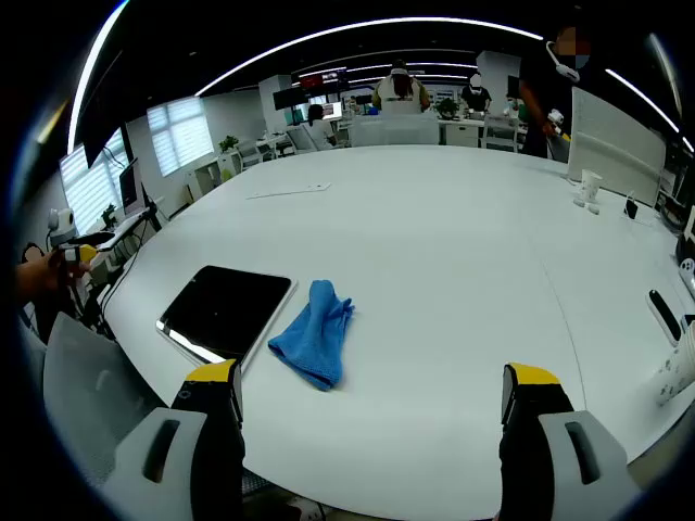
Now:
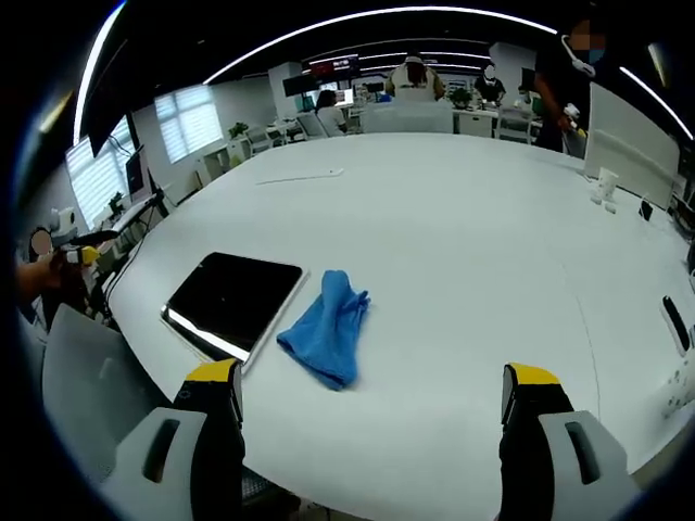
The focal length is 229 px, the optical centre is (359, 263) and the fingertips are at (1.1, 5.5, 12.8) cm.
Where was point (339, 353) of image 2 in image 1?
[325, 355]
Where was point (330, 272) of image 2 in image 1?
[317, 282]
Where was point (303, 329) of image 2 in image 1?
[292, 334]
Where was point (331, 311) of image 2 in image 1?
[317, 318]
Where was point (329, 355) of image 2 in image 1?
[316, 356]
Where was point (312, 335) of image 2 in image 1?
[300, 339]
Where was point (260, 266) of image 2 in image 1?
[251, 278]
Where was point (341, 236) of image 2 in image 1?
[328, 247]
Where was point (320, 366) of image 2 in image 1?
[309, 367]
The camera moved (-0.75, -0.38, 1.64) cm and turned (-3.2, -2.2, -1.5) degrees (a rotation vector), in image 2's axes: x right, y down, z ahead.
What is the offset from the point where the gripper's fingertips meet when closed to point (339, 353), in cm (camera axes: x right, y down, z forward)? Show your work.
In image 1: (325, 355)
Lens distortion: too large to triangulate
Depth ≈ 19.0 cm
Right of the camera ≈ -1.7 cm
Down from the camera ≈ 7.9 cm
From the fingertips = (right, down, depth) - fingertips = (-1.7, 7.9, 19.0) - (1.1, 5.5, 12.8) = (-2.8, 2.4, 6.2) cm
Between the fingers? no
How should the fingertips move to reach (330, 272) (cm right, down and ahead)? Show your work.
In image 1: (317, 282)
Lens distortion: small
Corrected for the turn = (317, 282) rotated by (3.2, 2.2, 1.5) degrees = (326, 268)
Disparity in x = 326 - 330 = -4 px, too small to triangulate
Depth ≈ 24.8 cm
Right of the camera = (x - centre x) * depth / focal length = (330 - 359) * 24.8 / 229 = -3.1 cm
Down from the camera = (y - centre y) * depth / focal length = (272 - 263) * 24.8 / 229 = 1.0 cm
From the fingertips = (right, down, depth) - fingertips = (-3.1, 1.0, 24.8) - (1.1, 5.5, 12.8) = (-4.2, -4.5, 12.0) cm
Between the fingers? no
